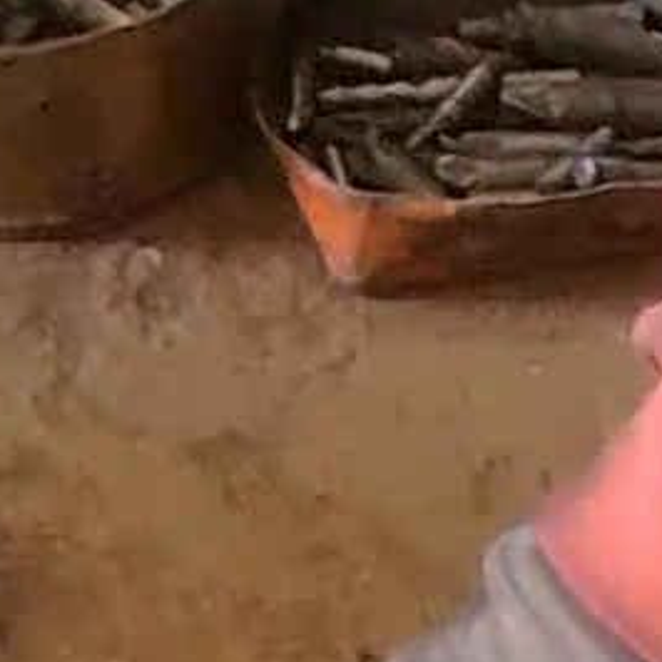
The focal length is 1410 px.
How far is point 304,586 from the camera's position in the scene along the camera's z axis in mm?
428

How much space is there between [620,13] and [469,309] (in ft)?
0.540

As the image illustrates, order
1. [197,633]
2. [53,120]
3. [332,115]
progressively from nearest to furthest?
[197,633] < [53,120] < [332,115]

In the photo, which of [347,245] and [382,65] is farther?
[382,65]

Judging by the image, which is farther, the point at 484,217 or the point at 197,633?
the point at 484,217

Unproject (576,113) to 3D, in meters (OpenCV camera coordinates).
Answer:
(0.095, -0.084, 0.540)

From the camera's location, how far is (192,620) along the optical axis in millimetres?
417

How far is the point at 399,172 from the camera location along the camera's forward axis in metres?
0.516

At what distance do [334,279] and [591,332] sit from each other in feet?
0.301

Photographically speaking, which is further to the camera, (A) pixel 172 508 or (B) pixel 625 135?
(B) pixel 625 135

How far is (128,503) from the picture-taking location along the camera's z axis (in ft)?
1.437

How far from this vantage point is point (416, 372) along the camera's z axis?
0.482 metres

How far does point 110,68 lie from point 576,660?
257 mm

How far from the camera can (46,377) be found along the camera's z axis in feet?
1.524

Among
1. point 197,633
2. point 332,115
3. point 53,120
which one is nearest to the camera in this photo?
point 197,633

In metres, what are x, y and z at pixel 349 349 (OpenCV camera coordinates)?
(0.007, 0.006, 0.485)

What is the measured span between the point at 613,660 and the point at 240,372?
0.697 feet

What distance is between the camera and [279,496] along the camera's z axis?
0.448m

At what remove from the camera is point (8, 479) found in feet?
1.436

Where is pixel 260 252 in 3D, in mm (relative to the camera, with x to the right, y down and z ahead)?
(-25, -28, 512)

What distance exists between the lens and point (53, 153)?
477mm

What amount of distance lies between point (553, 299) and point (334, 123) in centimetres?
10.8

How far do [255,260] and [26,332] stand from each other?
86 millimetres
